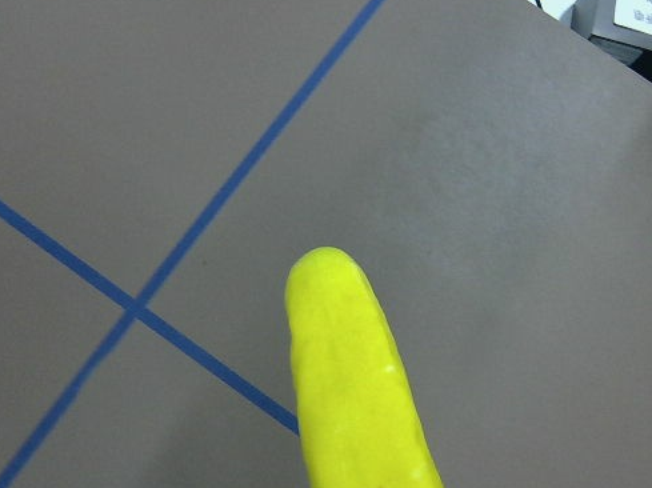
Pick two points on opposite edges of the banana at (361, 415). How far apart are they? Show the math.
True size ≈ 3.7 cm
Endpoints: (300, 434), (412, 400)
Size in pixels = √((412 - 300)² + (434 - 400)²) = 117 px
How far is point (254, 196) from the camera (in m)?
0.486
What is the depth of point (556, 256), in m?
0.484
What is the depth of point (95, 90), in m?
0.501
